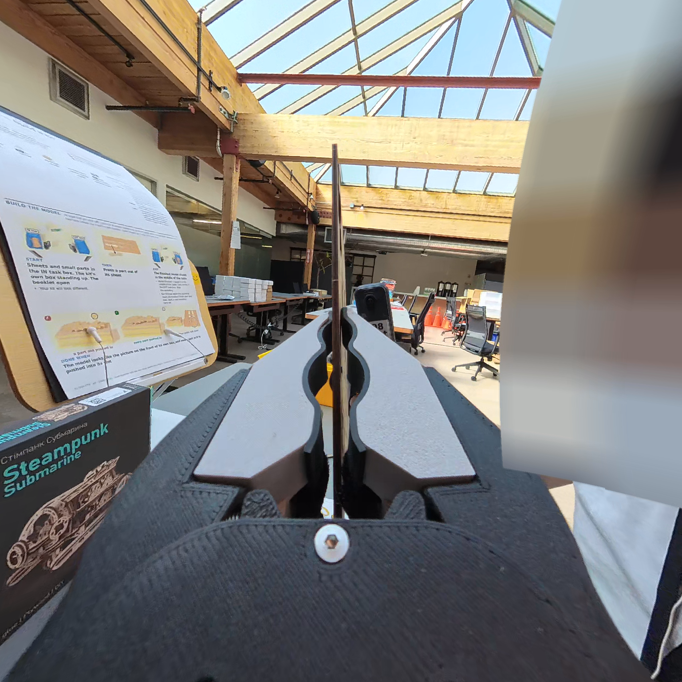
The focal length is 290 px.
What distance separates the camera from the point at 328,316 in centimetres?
12.6

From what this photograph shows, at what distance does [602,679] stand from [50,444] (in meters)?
0.351

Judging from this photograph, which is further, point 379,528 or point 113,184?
point 113,184

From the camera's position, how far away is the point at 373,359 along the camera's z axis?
0.100 meters

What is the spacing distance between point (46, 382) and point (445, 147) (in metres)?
4.979

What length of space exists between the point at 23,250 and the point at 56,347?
0.116 meters

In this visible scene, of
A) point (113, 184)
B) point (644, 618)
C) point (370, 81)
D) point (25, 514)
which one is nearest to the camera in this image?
point (25, 514)

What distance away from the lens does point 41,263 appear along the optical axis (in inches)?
13.96

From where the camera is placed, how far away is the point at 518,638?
41mm

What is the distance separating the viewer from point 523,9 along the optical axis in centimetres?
443.9

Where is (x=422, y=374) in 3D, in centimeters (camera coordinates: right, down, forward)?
(2.6, 1.0, 9.3)

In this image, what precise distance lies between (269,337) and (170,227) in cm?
387.2

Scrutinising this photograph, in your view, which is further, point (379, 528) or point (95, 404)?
point (95, 404)

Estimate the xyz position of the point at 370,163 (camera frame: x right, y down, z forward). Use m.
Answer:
(0.460, -2.665, 4.387)

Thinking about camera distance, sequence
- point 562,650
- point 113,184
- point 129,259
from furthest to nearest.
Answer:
point 113,184 → point 129,259 → point 562,650

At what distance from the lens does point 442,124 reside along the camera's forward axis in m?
4.030

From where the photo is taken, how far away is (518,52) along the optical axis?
4.797 metres

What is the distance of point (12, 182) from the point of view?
1.133 feet

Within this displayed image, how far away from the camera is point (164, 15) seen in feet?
10.065

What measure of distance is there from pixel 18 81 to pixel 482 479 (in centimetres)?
516.9

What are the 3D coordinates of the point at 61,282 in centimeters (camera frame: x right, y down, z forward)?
(-35.3, -7.4, 37.2)

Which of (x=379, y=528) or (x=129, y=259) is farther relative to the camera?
(x=129, y=259)

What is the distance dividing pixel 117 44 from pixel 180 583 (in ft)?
17.401
